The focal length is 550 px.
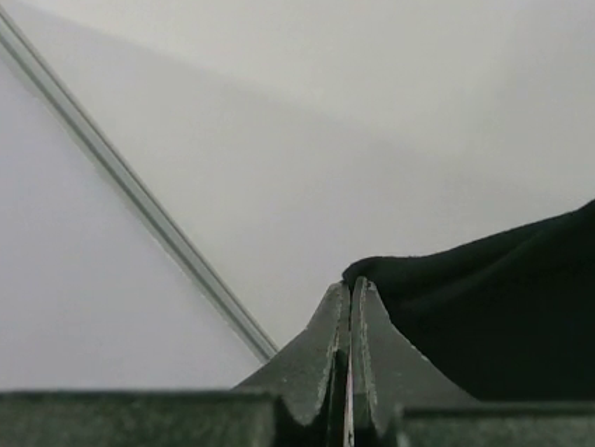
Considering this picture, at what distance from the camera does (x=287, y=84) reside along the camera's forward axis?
0.80 m

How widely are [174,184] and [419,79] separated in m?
0.40

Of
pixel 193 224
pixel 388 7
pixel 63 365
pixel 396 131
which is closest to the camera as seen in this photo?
pixel 63 365

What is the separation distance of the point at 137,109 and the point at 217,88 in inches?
4.69

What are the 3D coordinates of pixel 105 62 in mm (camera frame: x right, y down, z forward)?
(-264, -223, 789)

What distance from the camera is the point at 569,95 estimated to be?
79.2 cm

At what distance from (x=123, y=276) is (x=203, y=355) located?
0.530ft

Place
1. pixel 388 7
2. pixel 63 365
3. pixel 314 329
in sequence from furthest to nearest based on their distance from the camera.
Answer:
pixel 388 7 > pixel 63 365 > pixel 314 329

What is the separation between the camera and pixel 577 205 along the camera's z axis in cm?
86.4

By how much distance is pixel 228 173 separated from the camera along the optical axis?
84.9 centimetres

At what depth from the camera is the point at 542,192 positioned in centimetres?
85.7

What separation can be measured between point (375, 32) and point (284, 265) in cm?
38.9

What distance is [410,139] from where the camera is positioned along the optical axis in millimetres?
823

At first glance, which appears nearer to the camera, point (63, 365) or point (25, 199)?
point (63, 365)

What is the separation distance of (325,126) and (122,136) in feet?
0.97

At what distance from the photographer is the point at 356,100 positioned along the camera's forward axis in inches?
31.52

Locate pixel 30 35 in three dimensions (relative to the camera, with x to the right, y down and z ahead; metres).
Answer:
(-0.357, -0.252, 0.774)

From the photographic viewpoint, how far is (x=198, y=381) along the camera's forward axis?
2.558 feet

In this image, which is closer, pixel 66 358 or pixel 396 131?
pixel 66 358

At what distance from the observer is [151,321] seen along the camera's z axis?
0.77m

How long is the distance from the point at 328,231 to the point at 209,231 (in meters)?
0.19

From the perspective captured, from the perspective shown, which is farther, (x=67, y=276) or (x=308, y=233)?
(x=308, y=233)

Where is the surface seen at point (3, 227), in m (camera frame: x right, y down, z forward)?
(-0.331, 0.005, 0.656)
